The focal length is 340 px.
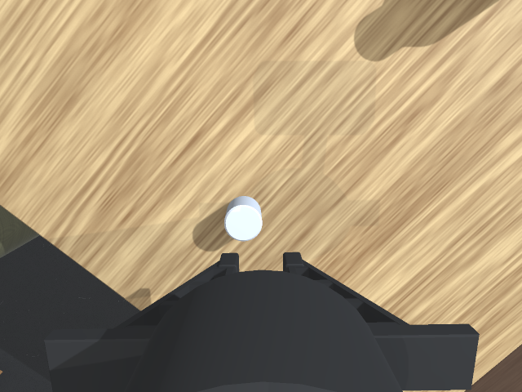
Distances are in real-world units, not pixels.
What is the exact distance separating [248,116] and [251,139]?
1.7cm

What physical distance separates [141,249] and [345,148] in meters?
0.177

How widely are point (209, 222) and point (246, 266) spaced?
0.048m

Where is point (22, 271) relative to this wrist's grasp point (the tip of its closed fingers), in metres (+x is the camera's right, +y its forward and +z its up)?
(-0.867, 1.089, -0.241)

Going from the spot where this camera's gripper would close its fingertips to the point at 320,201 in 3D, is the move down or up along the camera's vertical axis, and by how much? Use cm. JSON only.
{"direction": "up", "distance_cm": 3.0}

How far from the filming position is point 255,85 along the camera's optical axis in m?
0.247

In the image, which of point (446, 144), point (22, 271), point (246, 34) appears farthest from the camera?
point (22, 271)

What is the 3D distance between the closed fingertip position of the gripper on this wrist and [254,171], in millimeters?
109

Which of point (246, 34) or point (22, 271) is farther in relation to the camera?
point (22, 271)

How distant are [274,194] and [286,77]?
0.087 m

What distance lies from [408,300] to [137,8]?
0.304 m

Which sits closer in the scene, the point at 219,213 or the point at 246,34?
the point at 246,34

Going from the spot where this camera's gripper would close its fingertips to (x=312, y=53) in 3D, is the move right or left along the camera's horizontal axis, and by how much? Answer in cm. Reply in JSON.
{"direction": "right", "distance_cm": 3.7}

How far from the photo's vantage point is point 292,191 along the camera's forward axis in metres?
0.266

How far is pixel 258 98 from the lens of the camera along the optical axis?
249 mm

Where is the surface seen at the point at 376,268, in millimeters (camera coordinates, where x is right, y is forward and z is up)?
(95, 283, -59)

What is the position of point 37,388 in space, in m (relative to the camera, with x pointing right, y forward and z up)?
(-0.888, 1.371, -0.768)

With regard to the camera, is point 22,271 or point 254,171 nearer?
point 254,171

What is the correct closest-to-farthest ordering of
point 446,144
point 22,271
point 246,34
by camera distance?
point 246,34
point 446,144
point 22,271

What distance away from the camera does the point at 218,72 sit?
24.4cm

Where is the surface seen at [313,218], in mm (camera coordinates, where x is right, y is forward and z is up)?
(41, 272, -18)

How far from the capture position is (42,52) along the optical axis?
0.238 metres

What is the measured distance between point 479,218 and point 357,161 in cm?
11.1

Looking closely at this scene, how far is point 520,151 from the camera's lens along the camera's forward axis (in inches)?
10.40

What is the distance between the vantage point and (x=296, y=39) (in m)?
0.241

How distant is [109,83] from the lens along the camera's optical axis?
0.244m

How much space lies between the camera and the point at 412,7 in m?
0.239
